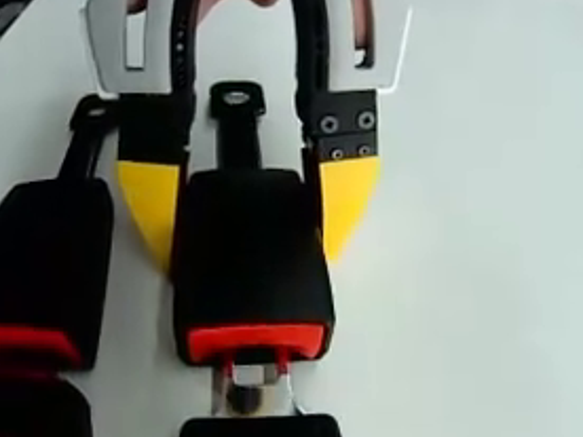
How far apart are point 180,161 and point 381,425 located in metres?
0.109

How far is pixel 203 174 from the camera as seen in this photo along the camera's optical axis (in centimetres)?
16.3

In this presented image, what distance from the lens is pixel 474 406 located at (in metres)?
0.146

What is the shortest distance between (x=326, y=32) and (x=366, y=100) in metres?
0.025

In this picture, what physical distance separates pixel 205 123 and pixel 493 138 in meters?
0.167

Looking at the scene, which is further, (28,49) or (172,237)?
(28,49)

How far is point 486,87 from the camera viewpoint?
0.285 metres

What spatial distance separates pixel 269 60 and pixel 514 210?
167 millimetres

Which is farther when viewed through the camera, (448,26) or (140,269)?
(448,26)

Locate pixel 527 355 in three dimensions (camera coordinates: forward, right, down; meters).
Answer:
(0.162, 0.100, 0.052)

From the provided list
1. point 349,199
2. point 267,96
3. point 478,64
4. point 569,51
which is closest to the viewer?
point 349,199

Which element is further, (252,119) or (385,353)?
(252,119)

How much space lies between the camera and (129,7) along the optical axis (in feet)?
0.367

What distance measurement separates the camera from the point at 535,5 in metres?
0.418

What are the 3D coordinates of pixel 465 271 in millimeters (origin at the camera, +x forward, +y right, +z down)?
(185, 77, 21)

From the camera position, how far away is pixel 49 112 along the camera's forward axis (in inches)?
8.74

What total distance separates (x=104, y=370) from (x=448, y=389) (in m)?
0.124

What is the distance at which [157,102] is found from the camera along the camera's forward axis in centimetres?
12.5

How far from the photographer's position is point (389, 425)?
137mm

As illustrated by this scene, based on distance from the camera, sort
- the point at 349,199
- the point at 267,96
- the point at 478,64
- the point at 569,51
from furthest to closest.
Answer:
1. the point at 569,51
2. the point at 478,64
3. the point at 267,96
4. the point at 349,199

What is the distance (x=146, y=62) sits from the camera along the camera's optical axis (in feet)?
0.388

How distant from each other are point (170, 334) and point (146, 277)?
1.03 inches

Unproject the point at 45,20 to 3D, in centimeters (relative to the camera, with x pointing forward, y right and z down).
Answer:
(30.0, -19.1, -17.2)
